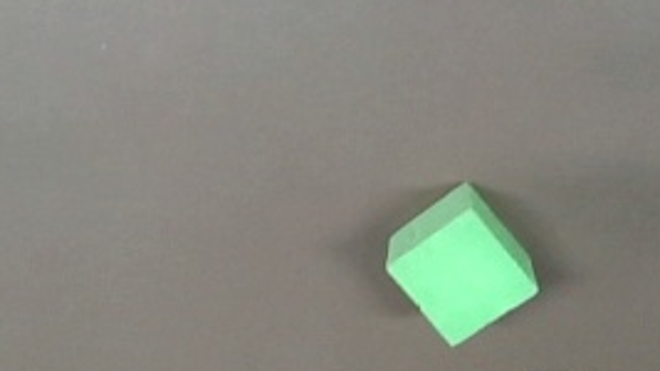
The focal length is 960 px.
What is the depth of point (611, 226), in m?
0.576
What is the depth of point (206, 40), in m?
0.596
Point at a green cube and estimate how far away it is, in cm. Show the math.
Position in the image: (458, 263)
Opposite edges: (419, 213), (498, 318)
Apparent span = √((498 − 419)² + (318 − 213)²) = 131 px
True span ≈ 7.5 cm
Depth = focal length × true span / apparent span = 960 × 7.5 / 131 = 55.0 cm
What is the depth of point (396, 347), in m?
0.605
